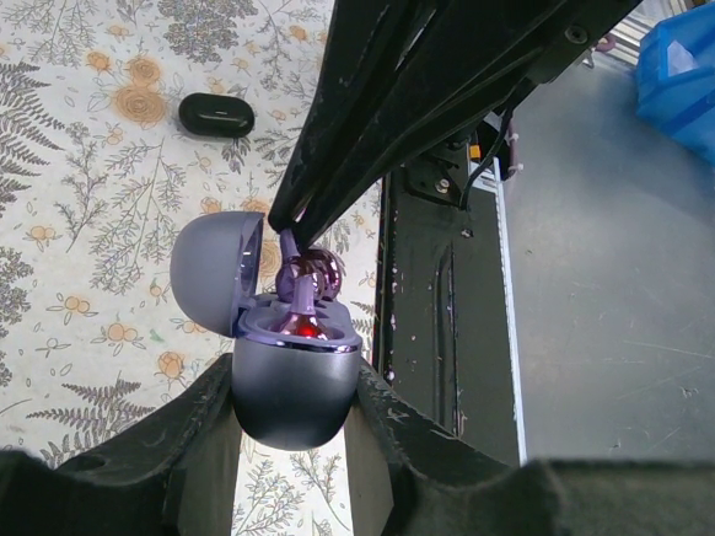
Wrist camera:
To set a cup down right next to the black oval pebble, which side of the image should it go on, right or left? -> left
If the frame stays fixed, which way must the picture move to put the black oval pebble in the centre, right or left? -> right
